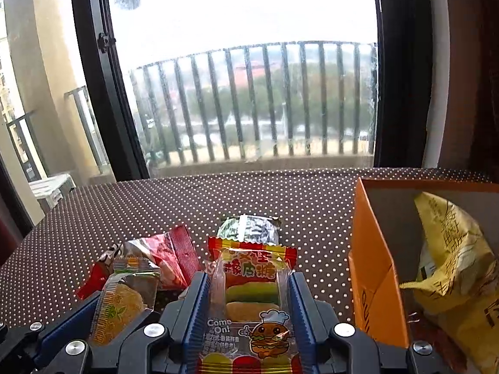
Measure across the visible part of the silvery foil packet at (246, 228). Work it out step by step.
Physical size ≈ 7.9 cm
Opposite edges: (220, 225), (279, 232)
Size in pixels = sqrt((279 - 220)^2 + (232 - 225)^2) = 59 px
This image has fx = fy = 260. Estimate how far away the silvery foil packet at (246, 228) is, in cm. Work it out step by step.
Depth = focal length * physical size / size in pixels = 260 * 7.9 / 59 = 34.8 cm
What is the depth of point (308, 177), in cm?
48.5
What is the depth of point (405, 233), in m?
0.261
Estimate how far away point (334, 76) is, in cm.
56.3
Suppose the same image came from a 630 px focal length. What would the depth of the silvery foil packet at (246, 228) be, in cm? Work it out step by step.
Depth = focal length * physical size / size in pixels = 630 * 7.9 / 59 = 84.4 cm
